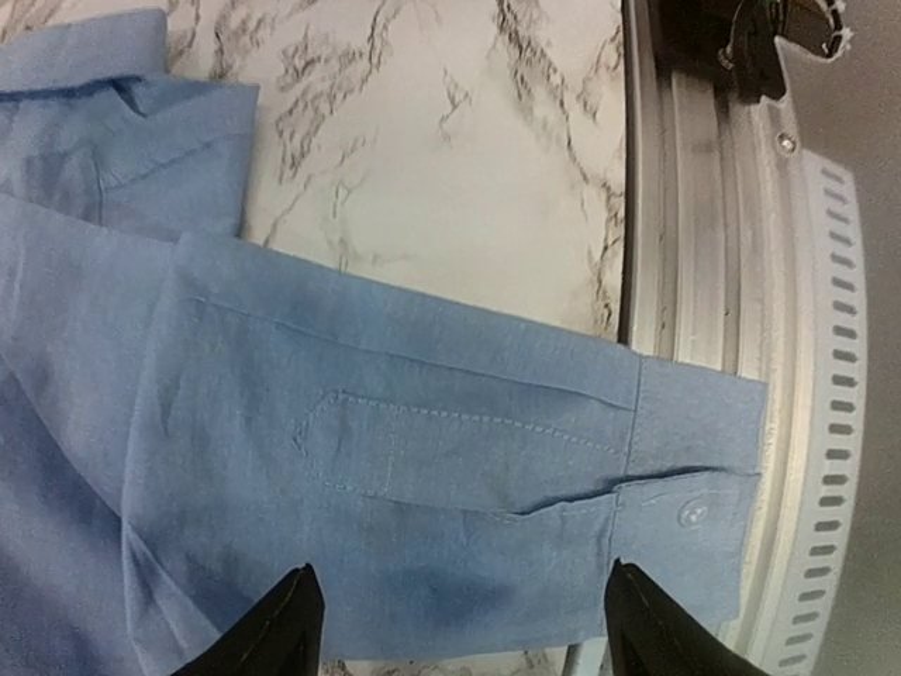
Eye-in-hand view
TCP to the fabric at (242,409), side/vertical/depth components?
66 millimeters to the left; 15 millimeters up; 50 millimeters forward
